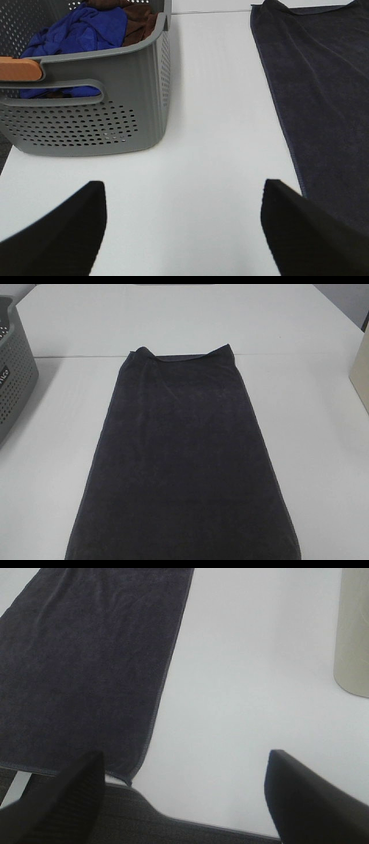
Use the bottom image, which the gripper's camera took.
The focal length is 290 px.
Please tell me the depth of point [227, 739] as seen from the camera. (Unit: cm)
36.7 cm
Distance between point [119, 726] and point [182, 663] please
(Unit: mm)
132 mm
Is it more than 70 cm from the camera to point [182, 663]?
no
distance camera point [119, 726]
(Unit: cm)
39.0 cm
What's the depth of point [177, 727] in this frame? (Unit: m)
0.380 m
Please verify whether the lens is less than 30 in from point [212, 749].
yes
